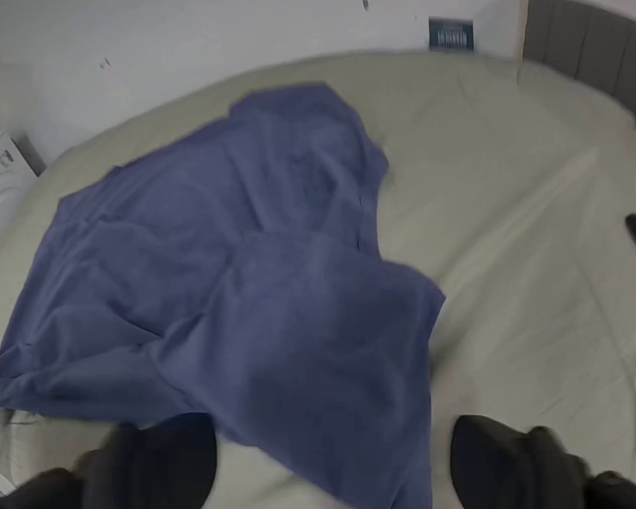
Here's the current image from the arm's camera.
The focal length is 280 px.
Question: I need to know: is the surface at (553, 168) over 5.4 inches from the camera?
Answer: Yes.

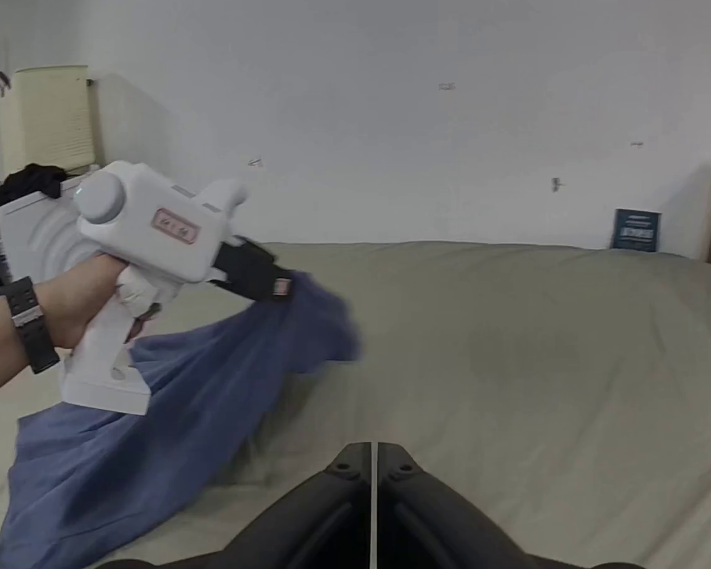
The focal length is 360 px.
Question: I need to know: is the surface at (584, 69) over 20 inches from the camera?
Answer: Yes.

